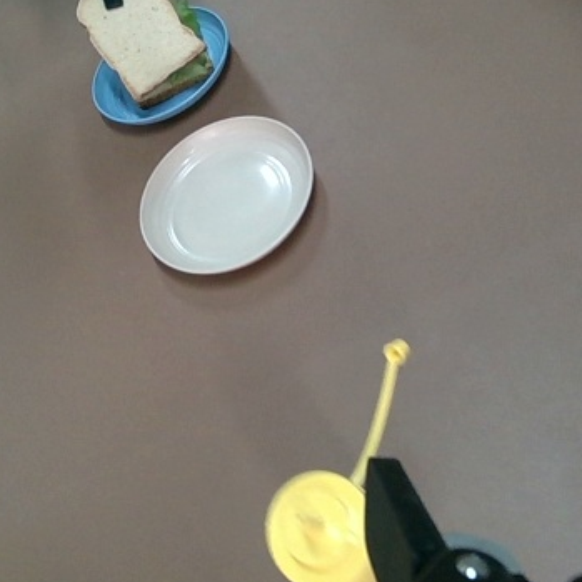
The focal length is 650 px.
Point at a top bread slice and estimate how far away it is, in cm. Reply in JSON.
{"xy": [140, 37], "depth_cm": 79.0}
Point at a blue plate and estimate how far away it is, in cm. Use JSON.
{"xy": [114, 100], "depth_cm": 86.0}
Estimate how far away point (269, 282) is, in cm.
63.5
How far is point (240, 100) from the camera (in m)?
0.781
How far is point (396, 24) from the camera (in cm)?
74.6
